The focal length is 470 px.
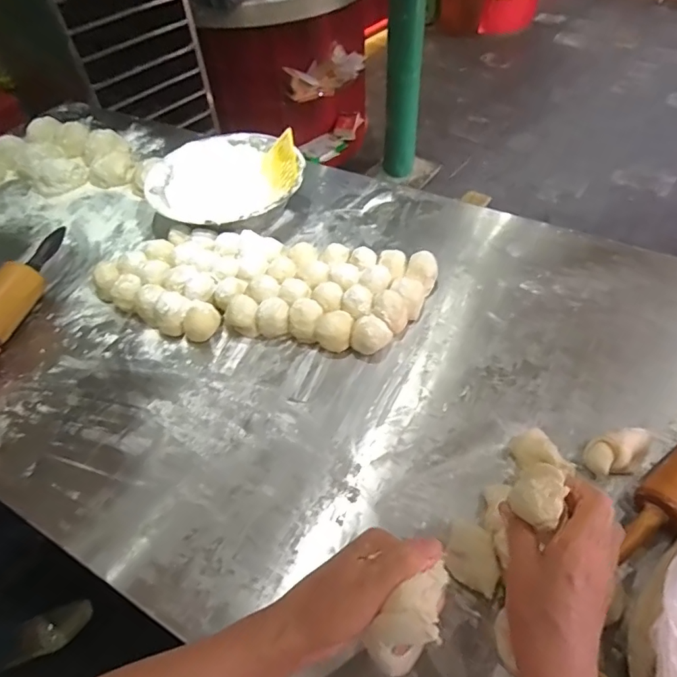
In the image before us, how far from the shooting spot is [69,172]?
957 mm

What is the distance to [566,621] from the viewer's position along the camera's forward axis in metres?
0.316

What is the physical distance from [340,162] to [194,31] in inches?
33.79

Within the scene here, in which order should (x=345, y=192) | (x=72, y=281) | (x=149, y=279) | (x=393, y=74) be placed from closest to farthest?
(x=149, y=279)
(x=72, y=281)
(x=345, y=192)
(x=393, y=74)

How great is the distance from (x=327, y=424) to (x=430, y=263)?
295 millimetres

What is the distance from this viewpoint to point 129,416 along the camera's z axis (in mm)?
631

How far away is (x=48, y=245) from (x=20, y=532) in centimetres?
71.5

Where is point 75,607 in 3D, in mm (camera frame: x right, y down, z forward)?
(-652, 667, 1173)

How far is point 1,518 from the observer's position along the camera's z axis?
1.064m

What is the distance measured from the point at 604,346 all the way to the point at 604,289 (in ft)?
0.388

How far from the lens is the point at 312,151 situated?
7.533 feet

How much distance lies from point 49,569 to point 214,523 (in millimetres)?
905

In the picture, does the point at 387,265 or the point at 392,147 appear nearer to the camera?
the point at 387,265

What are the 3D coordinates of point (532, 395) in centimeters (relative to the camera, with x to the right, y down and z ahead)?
(25.3, 7.5, 61.7)

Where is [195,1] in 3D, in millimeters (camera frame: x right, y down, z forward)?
(-519, -1219, 1685)

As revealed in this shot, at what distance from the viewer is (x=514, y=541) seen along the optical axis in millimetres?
371

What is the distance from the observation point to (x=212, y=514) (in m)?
0.532

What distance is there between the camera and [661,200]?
206.0cm

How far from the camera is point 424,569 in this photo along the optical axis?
1.064ft

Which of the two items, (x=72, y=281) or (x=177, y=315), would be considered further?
(x=72, y=281)

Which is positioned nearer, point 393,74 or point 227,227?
point 227,227

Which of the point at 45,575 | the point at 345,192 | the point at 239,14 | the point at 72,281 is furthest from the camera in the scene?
the point at 239,14

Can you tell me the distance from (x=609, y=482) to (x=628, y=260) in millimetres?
410
